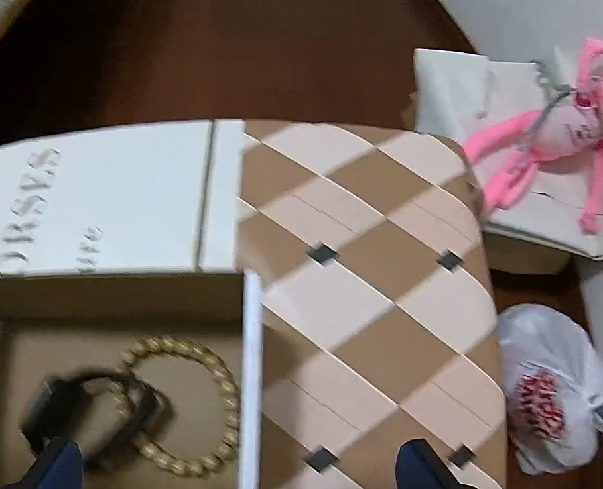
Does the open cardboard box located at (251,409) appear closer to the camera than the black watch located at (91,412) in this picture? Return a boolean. true
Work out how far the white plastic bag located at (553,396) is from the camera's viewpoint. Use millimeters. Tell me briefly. It's about 471 mm away.
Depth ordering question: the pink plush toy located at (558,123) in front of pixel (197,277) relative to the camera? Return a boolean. false
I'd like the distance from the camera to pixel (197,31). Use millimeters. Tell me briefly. 1085 mm.
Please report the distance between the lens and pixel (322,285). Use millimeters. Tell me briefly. It's 240 mm away.
